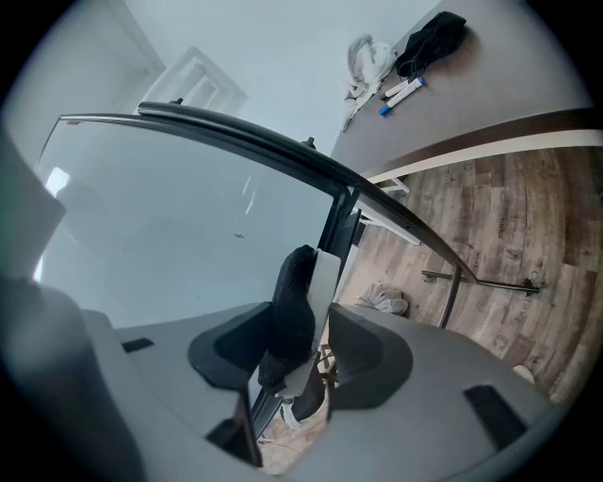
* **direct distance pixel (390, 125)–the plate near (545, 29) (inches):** Not in frame.
